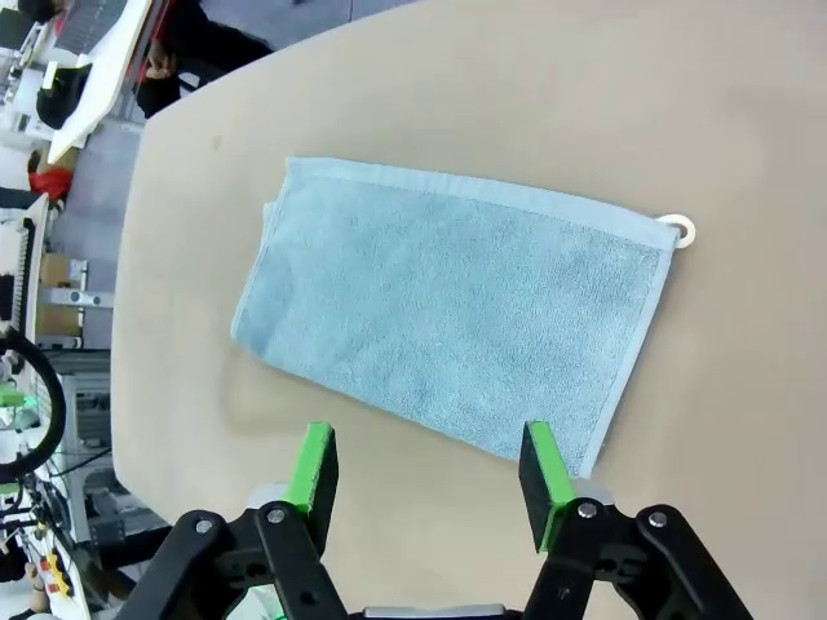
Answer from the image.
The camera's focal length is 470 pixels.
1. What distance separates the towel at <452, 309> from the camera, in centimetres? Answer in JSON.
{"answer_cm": 33.4}
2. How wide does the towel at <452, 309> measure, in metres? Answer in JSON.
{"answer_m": 0.186}
